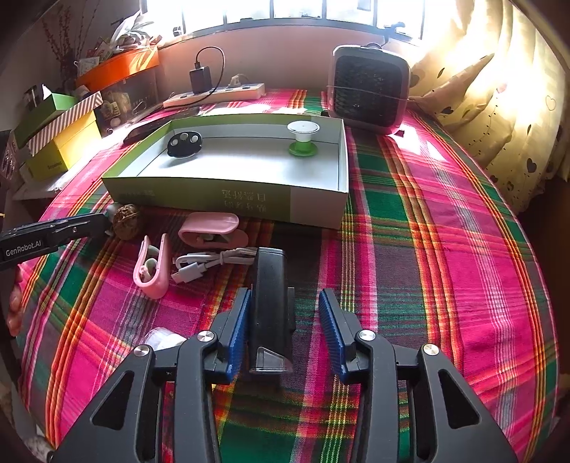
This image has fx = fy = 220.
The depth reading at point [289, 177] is 8.0 in.
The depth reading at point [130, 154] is 7.9 in.
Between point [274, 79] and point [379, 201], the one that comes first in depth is point [379, 201].
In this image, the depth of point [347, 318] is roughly 3.4 in.
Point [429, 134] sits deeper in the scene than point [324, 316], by 8.4 in.
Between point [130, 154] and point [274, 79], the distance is 18.9 in.
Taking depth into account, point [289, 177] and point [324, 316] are 5.6 in apart.
